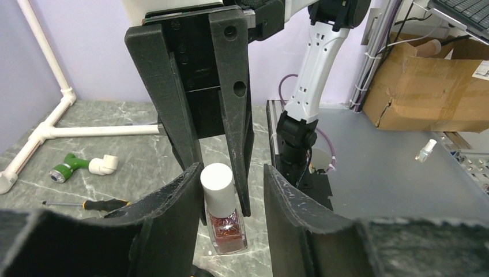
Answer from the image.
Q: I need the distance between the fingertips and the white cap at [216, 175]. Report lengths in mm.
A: 31mm
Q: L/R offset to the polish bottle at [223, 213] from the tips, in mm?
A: 5mm to the left
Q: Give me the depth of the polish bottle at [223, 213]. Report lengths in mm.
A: 133mm
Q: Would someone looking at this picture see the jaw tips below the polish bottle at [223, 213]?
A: no
